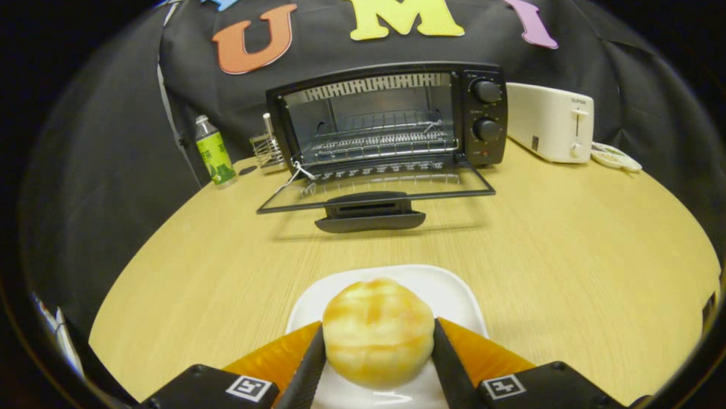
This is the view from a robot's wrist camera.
Is pixel <567, 218> less than 0.1 metres from the camera? Write 1 for yes and 0 for no.
Answer: 0
From where this photo was taken, how far away is pixel <358, 85>?
Answer: The camera is separated from pixel <358, 85> by 0.323 metres.
Camera distance of the green-labelled bottle at <215, 152>?
Answer: The camera depth at the green-labelled bottle at <215, 152> is 0.467 metres.
